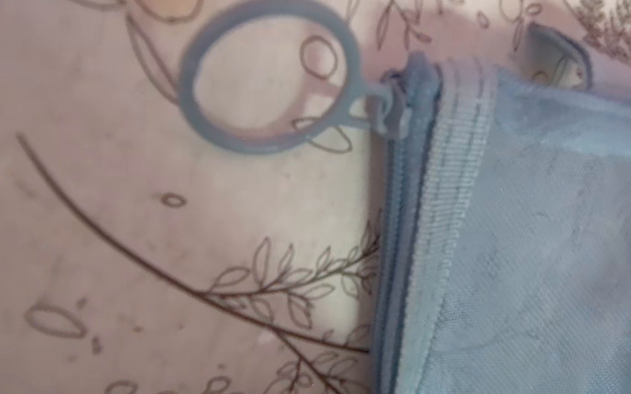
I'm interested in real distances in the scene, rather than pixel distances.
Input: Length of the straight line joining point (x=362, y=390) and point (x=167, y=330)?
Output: About 4 cm apart.
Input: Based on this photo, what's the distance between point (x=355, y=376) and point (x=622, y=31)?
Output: Approximately 10 cm.
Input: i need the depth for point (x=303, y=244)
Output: The depth is 8 cm.
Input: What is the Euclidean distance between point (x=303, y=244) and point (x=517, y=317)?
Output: Close to 6 cm.
